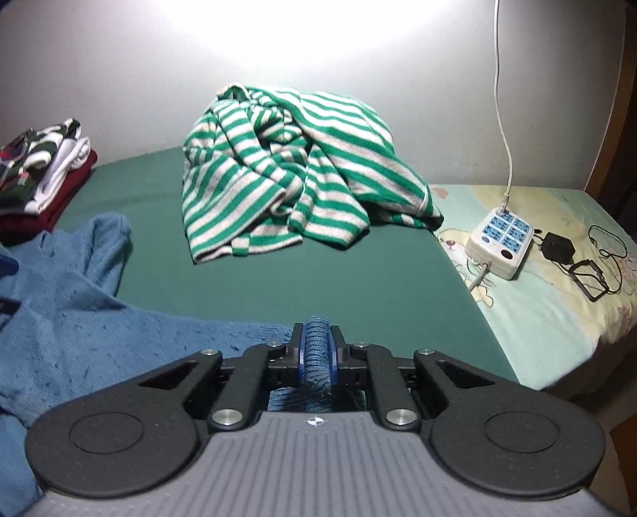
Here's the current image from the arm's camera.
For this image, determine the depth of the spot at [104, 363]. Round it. 17 centimetres.
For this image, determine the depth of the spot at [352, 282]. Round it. 24 centimetres.
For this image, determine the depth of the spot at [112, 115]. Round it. 40 centimetres.
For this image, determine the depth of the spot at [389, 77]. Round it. 47 centimetres.
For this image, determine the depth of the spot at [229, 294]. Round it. 23 centimetres.
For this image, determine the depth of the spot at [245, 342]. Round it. 19 centimetres.
